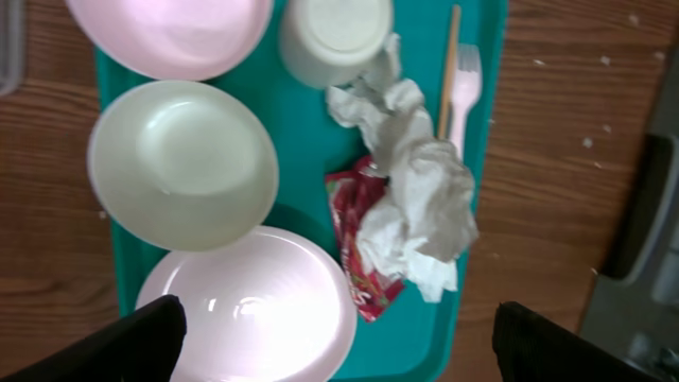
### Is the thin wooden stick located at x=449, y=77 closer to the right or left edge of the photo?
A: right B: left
A: right

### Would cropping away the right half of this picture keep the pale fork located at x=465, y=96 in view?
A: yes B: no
B: no

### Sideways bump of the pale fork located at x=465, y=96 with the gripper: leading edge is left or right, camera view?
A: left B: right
B: right

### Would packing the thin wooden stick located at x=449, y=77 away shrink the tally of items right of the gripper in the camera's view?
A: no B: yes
B: yes

